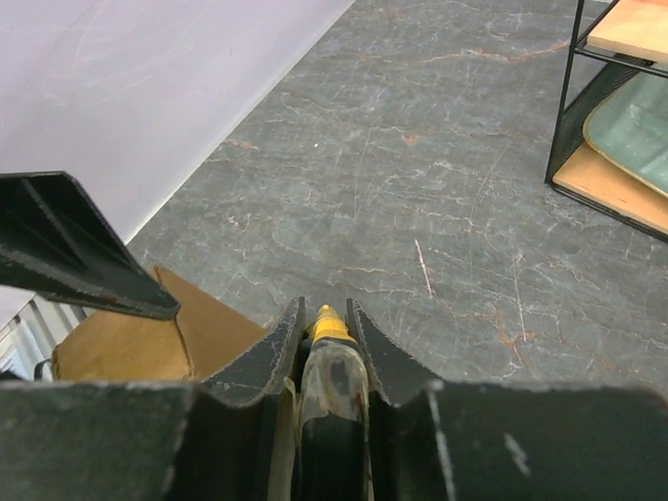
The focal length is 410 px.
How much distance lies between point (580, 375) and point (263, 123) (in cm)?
49.8

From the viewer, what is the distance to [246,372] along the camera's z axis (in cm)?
8.4

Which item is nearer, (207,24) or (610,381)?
(610,381)

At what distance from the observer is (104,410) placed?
0.109 ft

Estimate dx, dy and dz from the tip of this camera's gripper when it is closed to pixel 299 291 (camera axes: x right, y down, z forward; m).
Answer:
(-0.034, 0.023, 0.299)

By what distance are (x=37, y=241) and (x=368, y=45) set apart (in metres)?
0.56

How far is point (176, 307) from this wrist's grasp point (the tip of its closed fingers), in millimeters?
80

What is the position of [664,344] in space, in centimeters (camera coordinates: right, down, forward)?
(25.6, 7.2, 31.1)

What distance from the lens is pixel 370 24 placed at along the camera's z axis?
24.20 inches

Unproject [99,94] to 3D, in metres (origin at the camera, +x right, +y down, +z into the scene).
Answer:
(-0.308, -0.208, 0.536)

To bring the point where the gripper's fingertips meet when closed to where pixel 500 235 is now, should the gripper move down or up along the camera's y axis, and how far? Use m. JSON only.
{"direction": "up", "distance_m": 0.037}

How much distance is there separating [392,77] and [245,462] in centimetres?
56.6

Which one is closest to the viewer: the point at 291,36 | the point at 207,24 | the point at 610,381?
the point at 610,381

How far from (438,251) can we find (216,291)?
26.3cm

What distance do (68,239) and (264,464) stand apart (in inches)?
5.68

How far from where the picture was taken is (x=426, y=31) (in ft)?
1.85

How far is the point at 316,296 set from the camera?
17.22 inches

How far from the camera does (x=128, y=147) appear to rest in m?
0.60

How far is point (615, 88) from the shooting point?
366mm

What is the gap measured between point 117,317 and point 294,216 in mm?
311

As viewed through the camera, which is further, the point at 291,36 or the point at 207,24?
the point at 291,36

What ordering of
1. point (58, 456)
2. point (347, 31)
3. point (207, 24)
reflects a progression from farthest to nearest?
point (347, 31) → point (207, 24) → point (58, 456)

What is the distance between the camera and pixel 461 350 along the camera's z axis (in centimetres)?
36.2

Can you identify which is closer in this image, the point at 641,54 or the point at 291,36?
the point at 641,54

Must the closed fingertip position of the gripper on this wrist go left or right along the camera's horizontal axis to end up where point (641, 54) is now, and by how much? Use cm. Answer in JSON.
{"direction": "right", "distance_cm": 19.0}

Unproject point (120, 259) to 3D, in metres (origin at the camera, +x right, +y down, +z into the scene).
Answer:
(-0.090, 0.003, 0.173)

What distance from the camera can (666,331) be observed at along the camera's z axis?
315 mm
